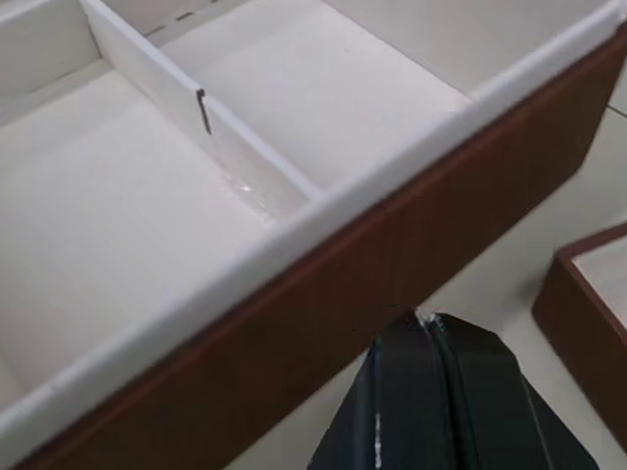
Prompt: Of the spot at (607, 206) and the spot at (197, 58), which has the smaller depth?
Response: The nearer one is the spot at (607, 206).

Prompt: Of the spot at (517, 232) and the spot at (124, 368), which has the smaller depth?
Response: The nearer one is the spot at (124, 368).

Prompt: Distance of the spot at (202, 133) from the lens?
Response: 183 mm or so.

